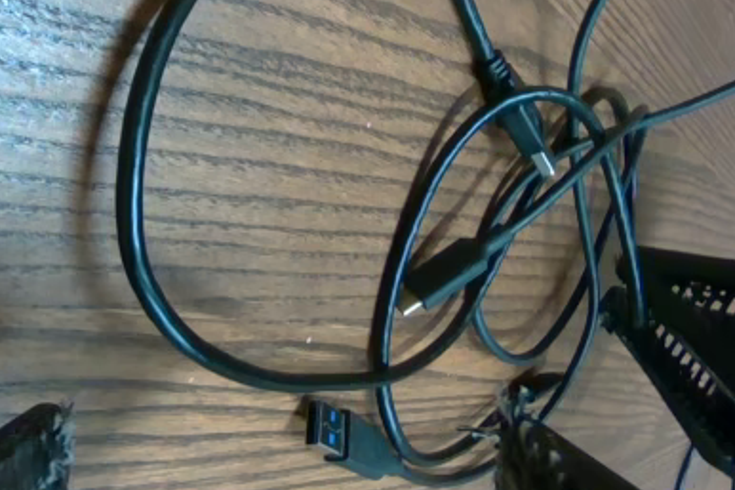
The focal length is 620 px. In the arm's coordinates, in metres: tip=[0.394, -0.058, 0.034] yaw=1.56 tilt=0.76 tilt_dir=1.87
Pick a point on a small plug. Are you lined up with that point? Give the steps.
Small plug: at (351, 439)
Going straight down, the gripper lands at: (138, 343)
Gap right in the image ≈ 0.064 m
Gap up in the image ≈ -0.048 m
Image right, in the arm's axes = (cos(yaw), sin(yaw)) = (cos(1.56), sin(1.56)) = (0.011, 1.000)
Image up, in the arm's axes = (-sin(yaw), cos(yaw)) = (-1.000, 0.011)
Move = gap right * image right + gap up * image up = 0.064 * (0.011, 1.000) + (-0.048) * (-1.000, 0.011) = (0.049, 0.063) m
Target = tip + move = (0.394, -0.058) + (0.049, 0.063) = (0.443, 0.005) m
Length of the move = sqrt(0.049^2 + 0.063^2) = 0.080 m
Lined up (within 0.02 m)? 0.080 >= 0.02, so no
